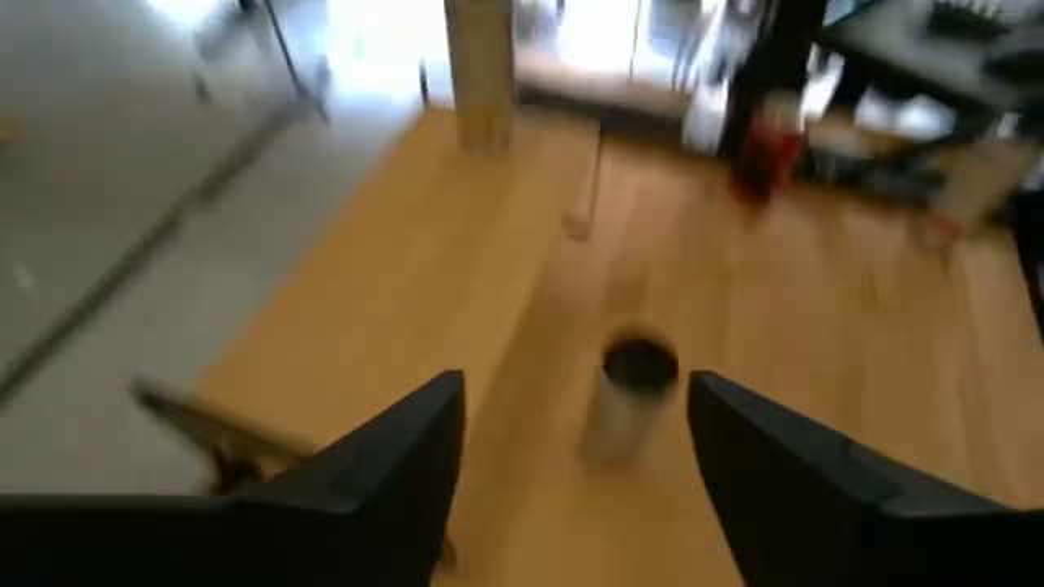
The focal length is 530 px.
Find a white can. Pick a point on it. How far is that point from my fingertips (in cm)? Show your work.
Where the fingertips would meet: at (575, 391), depth ≈ 11.0 cm
White can: at (637, 380), depth ≈ 36.3 cm
Ahead = object depth − fingertip depth = 36.3 − 11.0 = 25.3 cm
Right of the fingertips ≈ 6.5 cm
Down from the fingertips ≈ 3.7 cm
Distance = √(ahead² + right² + down²) = √(25.3² + 6.5² + 3.7²) = 26.4 cm
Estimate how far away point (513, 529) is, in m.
0.449
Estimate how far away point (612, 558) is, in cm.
43.6
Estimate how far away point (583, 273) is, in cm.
61.8
